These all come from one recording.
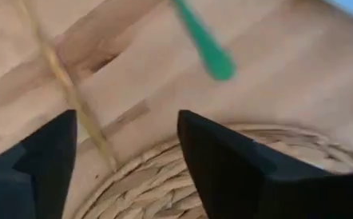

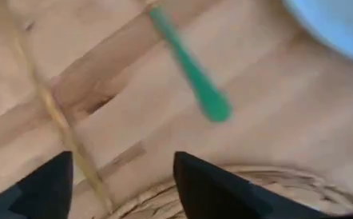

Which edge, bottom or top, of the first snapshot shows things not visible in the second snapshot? bottom
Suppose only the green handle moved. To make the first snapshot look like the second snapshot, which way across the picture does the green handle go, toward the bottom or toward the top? toward the bottom
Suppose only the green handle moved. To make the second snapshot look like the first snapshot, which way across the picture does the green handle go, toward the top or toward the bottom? toward the top
